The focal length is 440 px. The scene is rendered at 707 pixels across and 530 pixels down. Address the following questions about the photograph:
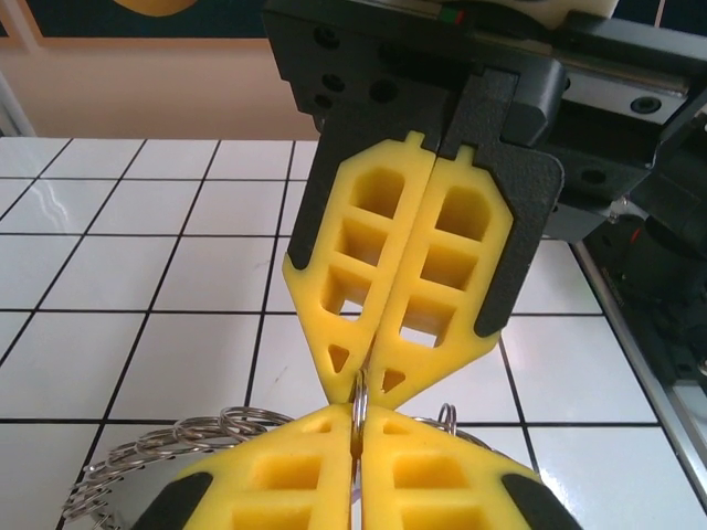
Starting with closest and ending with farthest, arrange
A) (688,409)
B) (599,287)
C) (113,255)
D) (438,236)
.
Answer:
1. (438,236)
2. (688,409)
3. (599,287)
4. (113,255)

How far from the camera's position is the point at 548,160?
91 millimetres

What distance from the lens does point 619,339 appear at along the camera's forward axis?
36.5 centimetres

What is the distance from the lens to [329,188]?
0.10 m

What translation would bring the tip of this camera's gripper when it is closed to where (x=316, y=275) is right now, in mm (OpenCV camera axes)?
(-9, -32, 6)

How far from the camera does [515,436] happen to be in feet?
1.00

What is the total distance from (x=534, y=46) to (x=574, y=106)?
2.0 centimetres

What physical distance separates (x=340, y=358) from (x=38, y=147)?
0.64 m

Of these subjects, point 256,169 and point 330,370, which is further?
point 256,169

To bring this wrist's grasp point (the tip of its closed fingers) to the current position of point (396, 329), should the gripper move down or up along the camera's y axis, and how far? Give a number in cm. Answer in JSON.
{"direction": "up", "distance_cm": 2.0}

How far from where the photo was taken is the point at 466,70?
0.10 metres

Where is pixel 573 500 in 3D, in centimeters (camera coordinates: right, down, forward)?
(14.1, 14.8, 27.5)

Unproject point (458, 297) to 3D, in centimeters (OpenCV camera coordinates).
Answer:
(2.3, 0.7, 9.5)

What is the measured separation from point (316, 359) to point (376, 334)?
15mm

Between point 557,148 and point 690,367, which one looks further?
point 690,367

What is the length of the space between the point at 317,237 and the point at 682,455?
1.093ft

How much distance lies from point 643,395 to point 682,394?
30 mm

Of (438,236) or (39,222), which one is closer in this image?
(438,236)

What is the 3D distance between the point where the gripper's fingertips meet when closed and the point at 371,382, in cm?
1.0

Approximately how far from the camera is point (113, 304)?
0.39m

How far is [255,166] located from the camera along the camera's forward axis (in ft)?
1.78

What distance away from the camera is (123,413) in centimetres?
31.3

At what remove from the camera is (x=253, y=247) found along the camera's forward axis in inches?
17.22

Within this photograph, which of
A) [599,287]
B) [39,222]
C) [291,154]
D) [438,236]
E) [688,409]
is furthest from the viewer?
[291,154]

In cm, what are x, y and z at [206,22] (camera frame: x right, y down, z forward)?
(-18.1, -30.4, 53.8)

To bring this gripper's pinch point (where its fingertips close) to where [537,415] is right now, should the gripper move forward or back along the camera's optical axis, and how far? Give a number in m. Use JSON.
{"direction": "forward", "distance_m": 0.221}

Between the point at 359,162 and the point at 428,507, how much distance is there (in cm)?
6.9
